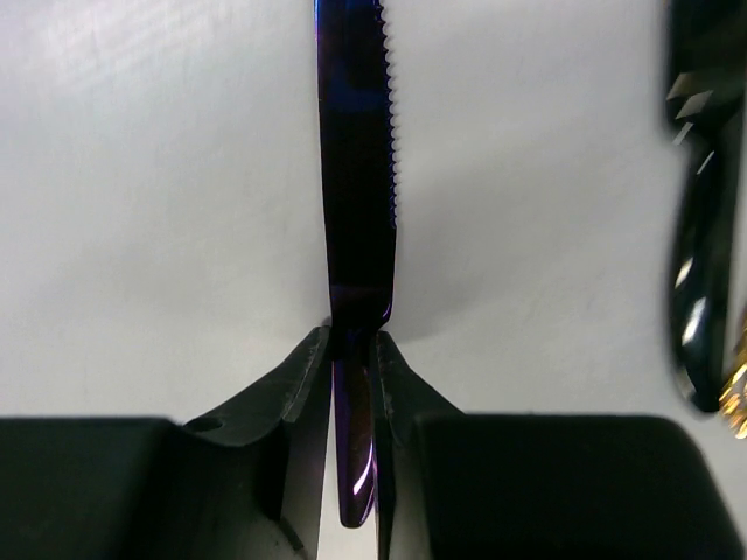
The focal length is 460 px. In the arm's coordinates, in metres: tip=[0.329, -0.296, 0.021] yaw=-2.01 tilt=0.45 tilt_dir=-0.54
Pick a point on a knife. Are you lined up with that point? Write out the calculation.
Knife: pixel (351, 53)
Going straight down, the gripper lands at: (352, 339)
Offset right in the image ≈ 0.002 m
Offset up in the image ≈ 0.084 m
Image right, in the arm's axes = (cos(yaw), sin(yaw)) = (cos(-2.01), sin(-2.01)) = (-0.425, -0.905)
Image up, in the arm's axes = (-sin(yaw), cos(yaw)) = (0.905, -0.425)
Move = offset right · image right + offset up · image up = 0.002 · (-0.425, -0.905) + 0.084 · (0.905, -0.425) = (0.075, -0.038) m
New position = tip + move = (0.329, -0.296) + (0.075, -0.038) = (0.404, -0.334) m
Distance to move = √(0.075² + (-0.038)²) = 0.084 m
Lined up (within 0.02 m)? 0.084 ≥ 0.02, so no
